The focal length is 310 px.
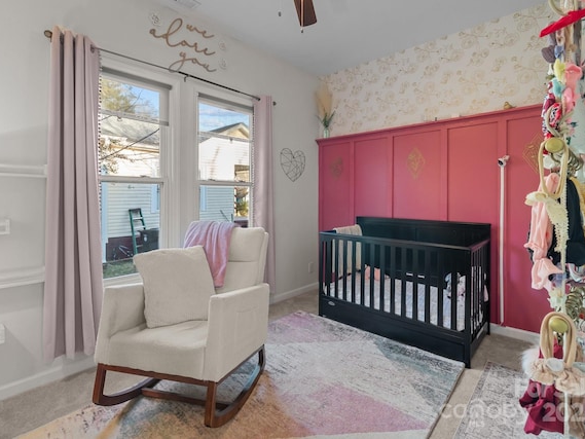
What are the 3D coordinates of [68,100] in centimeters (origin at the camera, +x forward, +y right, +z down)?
(198, -142, -76)

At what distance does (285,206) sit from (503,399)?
2.55 meters

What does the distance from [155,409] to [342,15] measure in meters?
3.16

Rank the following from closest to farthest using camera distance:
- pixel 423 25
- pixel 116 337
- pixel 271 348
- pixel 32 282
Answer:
1. pixel 116 337
2. pixel 32 282
3. pixel 271 348
4. pixel 423 25

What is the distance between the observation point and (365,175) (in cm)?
356

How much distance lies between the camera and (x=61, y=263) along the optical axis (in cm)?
201

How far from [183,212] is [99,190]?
0.70 meters

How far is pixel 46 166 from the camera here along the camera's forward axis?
1.95 m

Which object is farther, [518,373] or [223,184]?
[223,184]

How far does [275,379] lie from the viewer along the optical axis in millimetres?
1965

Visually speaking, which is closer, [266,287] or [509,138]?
[266,287]

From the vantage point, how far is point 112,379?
2.02 m

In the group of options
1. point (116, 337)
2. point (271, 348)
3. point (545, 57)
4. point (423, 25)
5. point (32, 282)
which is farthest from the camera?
point (423, 25)

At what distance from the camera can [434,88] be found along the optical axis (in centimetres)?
310

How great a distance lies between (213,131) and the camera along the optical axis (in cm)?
307

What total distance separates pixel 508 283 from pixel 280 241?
2.21 metres

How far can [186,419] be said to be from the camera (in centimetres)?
161

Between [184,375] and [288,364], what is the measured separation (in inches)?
32.2

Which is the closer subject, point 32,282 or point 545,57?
point 545,57

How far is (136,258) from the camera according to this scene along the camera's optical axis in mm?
1834

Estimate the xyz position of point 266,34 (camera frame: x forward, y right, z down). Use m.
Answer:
(2.97, -0.25, -1.77)

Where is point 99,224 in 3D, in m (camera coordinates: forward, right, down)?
(2.13, -1.32, 0.04)

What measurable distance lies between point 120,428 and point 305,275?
2.59 metres
